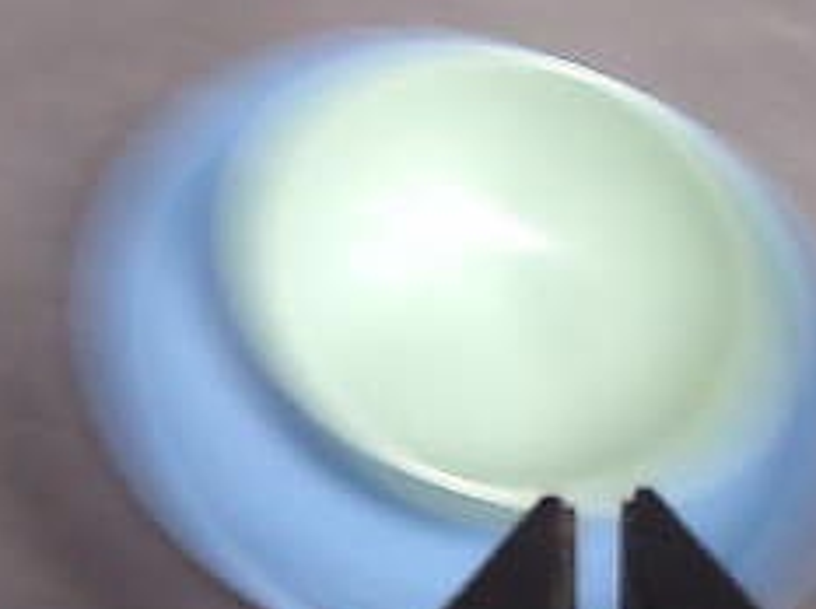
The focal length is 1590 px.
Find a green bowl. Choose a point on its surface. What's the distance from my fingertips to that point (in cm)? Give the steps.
Where the fingertips would meet: at (613, 541), depth ≈ 12.3 cm
Green bowl: at (499, 278), depth ≈ 45.9 cm
Ahead = object depth − fingertip depth = 45.9 − 12.3 = 33.6 cm
Right of the fingertips ≈ -3.0 cm
Down from the fingertips ≈ 0.5 cm
Distance = √(ahead² + right² + down²) = √(33.6² + (-3.0)² + 0.5²) = 33.7 cm
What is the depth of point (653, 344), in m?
0.447
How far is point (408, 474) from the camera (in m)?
0.395
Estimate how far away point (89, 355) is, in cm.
42.4
